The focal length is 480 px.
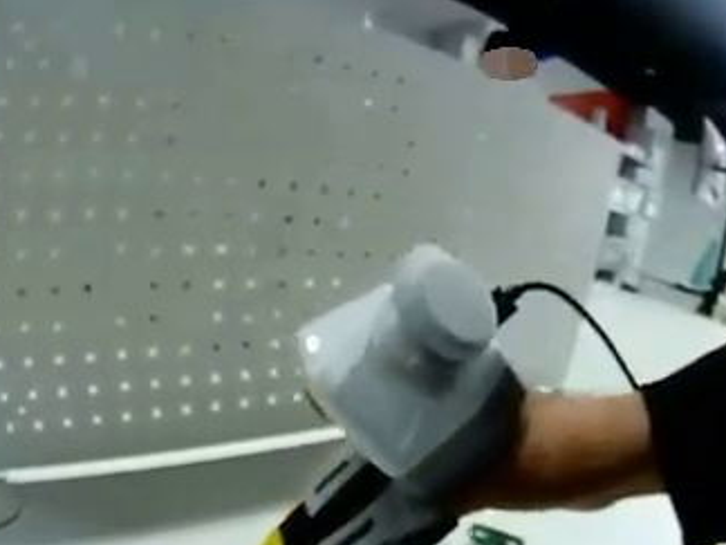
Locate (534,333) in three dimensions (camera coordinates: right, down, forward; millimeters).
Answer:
(217, 74, 574)

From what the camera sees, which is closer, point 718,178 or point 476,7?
point 718,178

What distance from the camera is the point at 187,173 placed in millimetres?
323

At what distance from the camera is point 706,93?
3516mm

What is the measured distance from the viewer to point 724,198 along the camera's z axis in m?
1.839

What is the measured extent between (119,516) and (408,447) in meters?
0.263

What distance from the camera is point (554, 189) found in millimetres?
525

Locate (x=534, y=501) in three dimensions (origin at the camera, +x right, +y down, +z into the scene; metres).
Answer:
(0.069, 0.093, 0.170)

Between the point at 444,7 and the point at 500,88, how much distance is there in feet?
10.738

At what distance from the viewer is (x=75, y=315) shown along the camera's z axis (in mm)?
301

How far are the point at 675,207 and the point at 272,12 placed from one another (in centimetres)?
563.8

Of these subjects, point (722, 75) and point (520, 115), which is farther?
point (722, 75)

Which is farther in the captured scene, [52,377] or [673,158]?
[673,158]

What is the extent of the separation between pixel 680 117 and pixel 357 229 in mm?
5452

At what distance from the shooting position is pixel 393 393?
159 millimetres

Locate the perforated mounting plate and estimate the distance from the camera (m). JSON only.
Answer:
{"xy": [258, 227], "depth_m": 0.363}

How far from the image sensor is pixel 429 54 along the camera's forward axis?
15.63 inches

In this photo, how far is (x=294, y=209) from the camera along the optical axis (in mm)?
374
